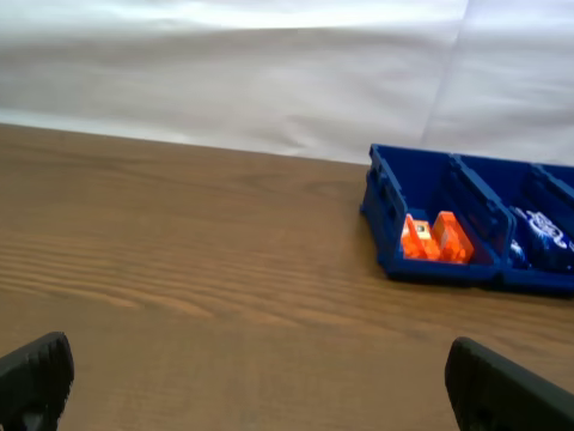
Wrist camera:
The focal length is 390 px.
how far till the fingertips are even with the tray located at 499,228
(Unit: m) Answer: Around 0.251 m forward.
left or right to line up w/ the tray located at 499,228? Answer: Confirmed: right.
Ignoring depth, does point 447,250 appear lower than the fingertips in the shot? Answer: No.
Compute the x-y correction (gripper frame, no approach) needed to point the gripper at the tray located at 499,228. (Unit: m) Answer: The gripper should go 0.209 m right and 0.091 m down.
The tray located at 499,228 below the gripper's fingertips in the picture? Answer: No.
